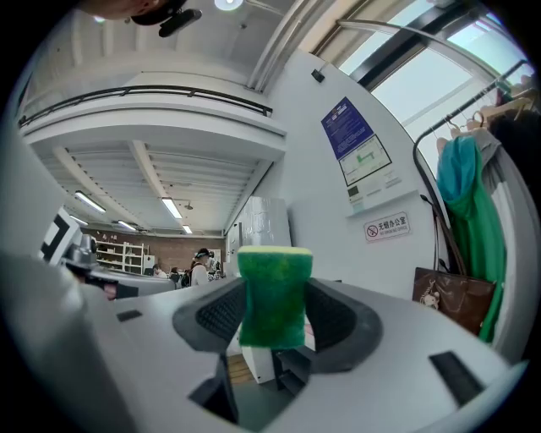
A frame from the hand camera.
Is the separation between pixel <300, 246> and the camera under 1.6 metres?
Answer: Yes
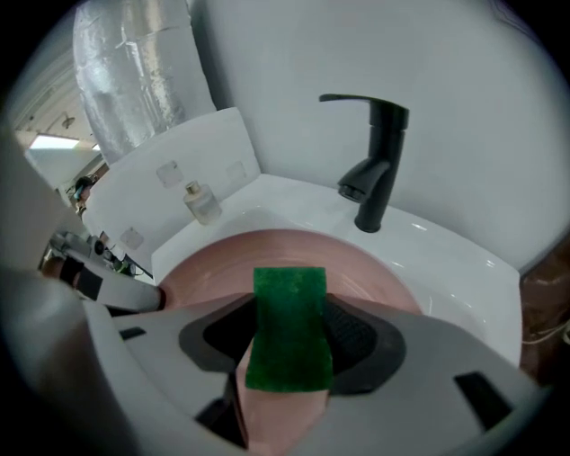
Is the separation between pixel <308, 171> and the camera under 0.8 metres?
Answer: Yes
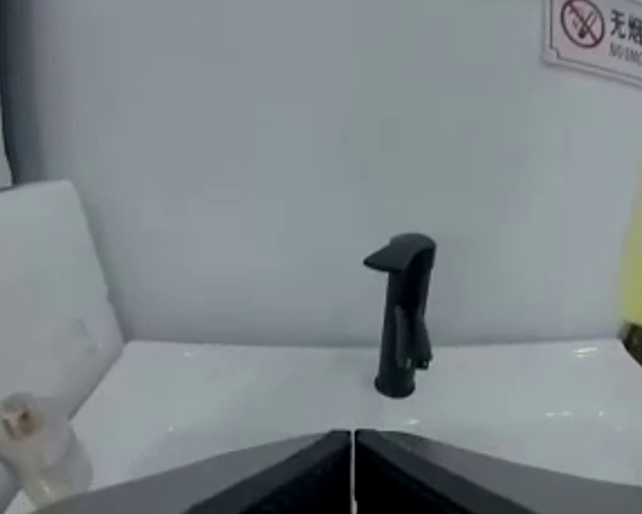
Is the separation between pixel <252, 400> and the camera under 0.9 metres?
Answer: Yes
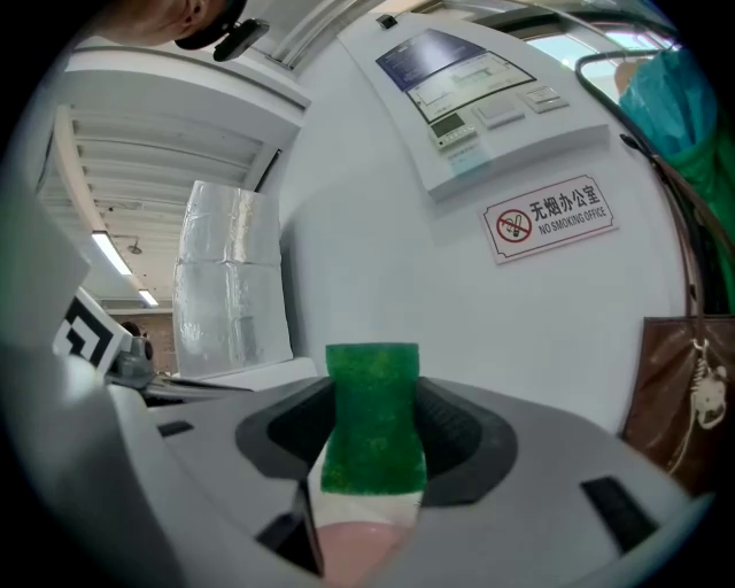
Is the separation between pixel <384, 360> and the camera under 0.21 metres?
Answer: Yes
